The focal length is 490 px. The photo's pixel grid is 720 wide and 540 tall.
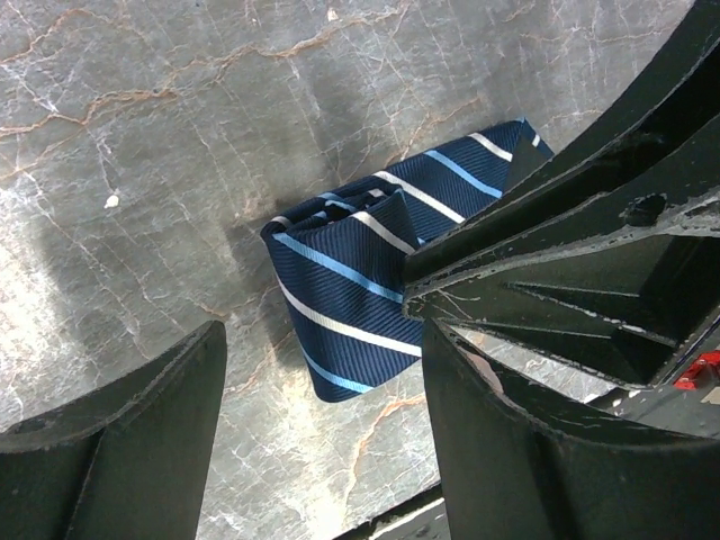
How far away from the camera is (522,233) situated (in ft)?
0.476

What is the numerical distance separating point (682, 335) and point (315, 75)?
0.478 feet

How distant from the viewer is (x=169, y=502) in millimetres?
92

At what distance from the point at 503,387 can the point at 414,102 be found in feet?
0.473

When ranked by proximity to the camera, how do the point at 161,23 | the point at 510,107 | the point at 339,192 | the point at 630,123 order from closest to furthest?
the point at 630,123
the point at 161,23
the point at 339,192
the point at 510,107

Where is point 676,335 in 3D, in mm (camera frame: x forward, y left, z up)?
(139, -87, -18)

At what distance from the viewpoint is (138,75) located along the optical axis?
15.3 cm

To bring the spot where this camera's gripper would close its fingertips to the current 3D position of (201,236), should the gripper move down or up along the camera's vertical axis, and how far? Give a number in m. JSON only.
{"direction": "up", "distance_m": 0.031}

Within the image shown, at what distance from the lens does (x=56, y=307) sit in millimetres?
149

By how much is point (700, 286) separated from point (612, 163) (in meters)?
0.039

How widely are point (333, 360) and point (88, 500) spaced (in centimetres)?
11.2

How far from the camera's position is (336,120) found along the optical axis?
18.9 cm

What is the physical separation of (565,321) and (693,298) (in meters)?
0.036

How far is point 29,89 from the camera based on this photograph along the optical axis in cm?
13.9

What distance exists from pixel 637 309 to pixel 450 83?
0.121 m

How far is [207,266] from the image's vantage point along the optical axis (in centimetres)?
17.1

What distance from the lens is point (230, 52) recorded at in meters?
0.166

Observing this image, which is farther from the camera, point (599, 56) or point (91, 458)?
point (599, 56)

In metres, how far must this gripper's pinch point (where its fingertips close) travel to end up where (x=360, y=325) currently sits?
0.022

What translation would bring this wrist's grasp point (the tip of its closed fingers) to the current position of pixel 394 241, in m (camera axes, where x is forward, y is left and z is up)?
(0.021, -0.023, 0.029)

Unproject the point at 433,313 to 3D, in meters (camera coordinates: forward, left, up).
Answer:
(0.169, -0.025, -0.015)

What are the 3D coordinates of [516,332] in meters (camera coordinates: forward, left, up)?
(0.166, -0.052, -0.021)

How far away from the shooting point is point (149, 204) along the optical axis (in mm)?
159

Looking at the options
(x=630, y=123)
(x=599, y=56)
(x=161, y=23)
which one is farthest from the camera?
(x=599, y=56)

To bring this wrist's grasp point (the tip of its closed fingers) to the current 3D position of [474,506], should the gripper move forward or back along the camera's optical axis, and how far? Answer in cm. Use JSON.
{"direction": "back", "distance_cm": 5.2}

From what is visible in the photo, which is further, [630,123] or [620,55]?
[620,55]
